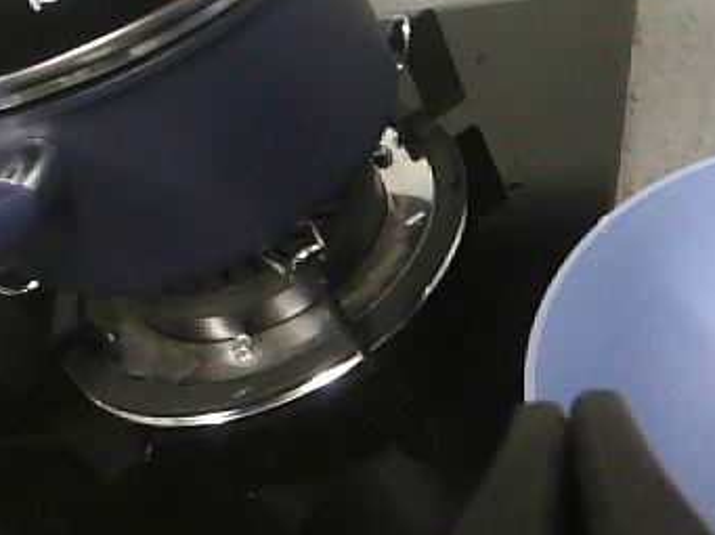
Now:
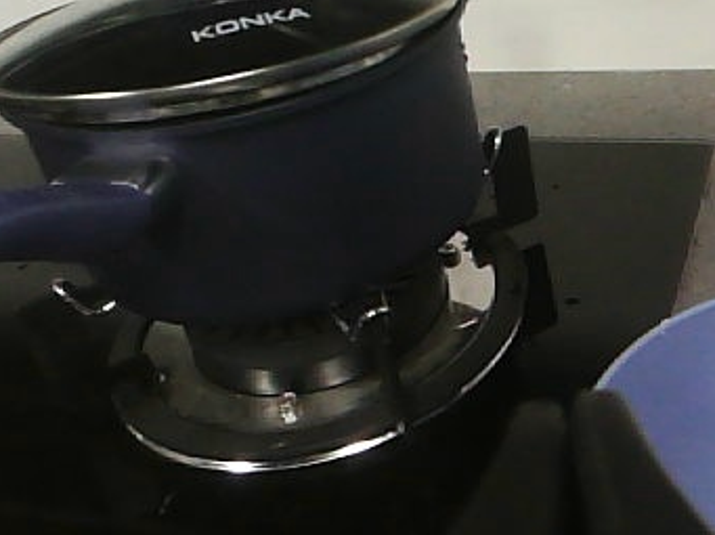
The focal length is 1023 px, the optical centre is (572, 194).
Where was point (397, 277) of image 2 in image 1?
[325, 207]
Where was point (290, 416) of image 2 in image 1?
[248, 358]
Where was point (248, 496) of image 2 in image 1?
[223, 444]
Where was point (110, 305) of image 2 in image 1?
[33, 284]
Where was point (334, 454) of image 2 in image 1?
[300, 390]
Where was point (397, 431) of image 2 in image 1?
[357, 358]
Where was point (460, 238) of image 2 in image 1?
[390, 135]
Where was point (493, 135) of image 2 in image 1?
[400, 25]
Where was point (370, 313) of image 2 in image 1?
[302, 254]
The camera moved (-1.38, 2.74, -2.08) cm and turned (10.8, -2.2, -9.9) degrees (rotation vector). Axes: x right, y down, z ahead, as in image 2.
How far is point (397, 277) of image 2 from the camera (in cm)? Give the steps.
Match in image 1: (325, 207)
Lens distortion: small
Without the rotation = (325, 207) rotated by (-10.8, 2.2, 9.9) degrees = (347, 361)
Disparity in y = 361 - 277 = 84 px
Pixels from centre = 361 - 194 = 167 px
Depth = (focal length × move down - pixels from centre × move ahead) / disparity = (1023 × 2.74 - 167 × (-2.08)) / 84 = (2803.02 - (-347.36)) / 84 = 3150.38 / 84 = 37.5 cm
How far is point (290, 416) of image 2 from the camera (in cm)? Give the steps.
Match in image 1: (248, 358)
Lens distortion: small
Without the rotation = (248, 358) rotated by (-10.8, 2.2, 9.9) degrees = (236, 502)
Disparity in y = 502 - 416 = 86 px
Pixels from centre = 502 - 194 = 308 px
Depth = (focal length × move down - pixels from centre × move ahead) / disparity = (1023 × 2.74 - 308 × (-2.08)) / 86 = (2803.02 - (-640.64)) / 86 = 3443.66 / 86 = 40.0 cm
